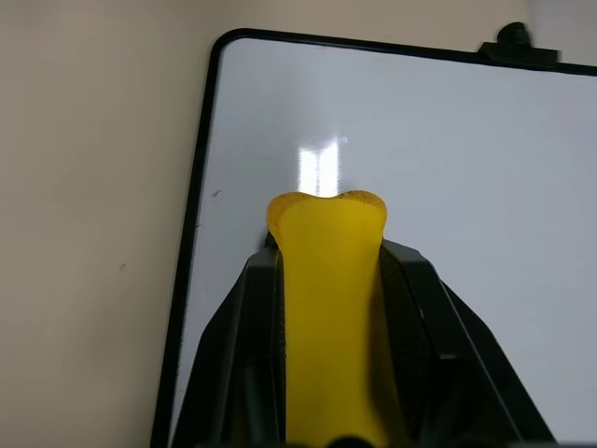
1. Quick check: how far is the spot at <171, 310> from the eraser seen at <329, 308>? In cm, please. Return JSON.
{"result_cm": 5.2}
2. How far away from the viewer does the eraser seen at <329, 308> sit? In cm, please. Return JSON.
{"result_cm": 8.7}
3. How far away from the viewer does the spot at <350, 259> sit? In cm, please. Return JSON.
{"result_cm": 9.3}
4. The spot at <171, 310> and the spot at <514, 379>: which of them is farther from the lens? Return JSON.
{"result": "spot at <171, 310>"}
